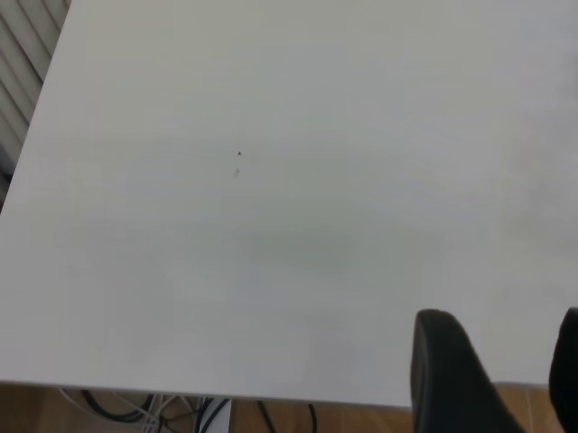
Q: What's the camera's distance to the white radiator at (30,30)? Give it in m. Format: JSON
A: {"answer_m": 0.759}
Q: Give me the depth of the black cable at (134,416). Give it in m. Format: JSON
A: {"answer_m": 1.175}
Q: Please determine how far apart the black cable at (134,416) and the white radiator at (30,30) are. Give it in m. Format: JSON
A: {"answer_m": 0.790}
